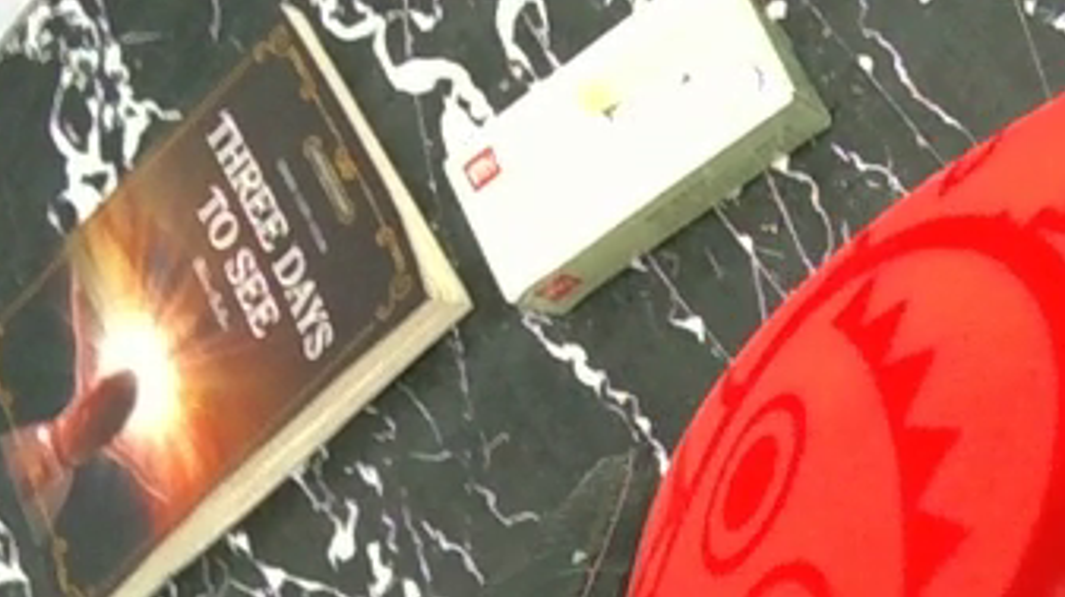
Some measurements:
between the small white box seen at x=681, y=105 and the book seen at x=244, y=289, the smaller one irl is the small white box.
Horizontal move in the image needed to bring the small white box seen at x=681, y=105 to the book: left.
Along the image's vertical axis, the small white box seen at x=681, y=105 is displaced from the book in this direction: up.
